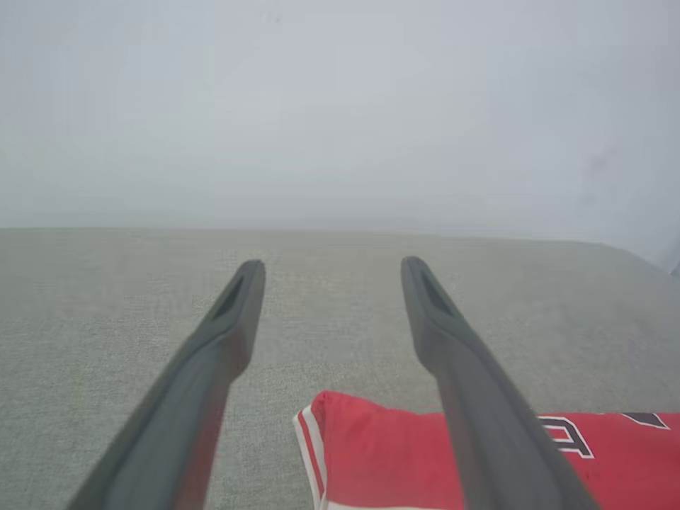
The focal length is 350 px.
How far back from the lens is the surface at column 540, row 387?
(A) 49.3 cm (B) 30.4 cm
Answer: (B) 30.4 cm
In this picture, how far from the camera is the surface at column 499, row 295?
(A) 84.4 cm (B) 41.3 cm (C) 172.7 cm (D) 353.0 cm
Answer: (B) 41.3 cm
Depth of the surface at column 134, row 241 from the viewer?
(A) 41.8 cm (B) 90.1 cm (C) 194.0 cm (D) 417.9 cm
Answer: (A) 41.8 cm
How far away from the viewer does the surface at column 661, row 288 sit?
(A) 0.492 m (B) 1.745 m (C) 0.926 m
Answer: (A) 0.492 m
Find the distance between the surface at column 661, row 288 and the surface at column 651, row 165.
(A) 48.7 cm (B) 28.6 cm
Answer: (A) 48.7 cm
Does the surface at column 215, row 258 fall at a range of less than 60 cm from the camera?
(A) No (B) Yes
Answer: (B) Yes
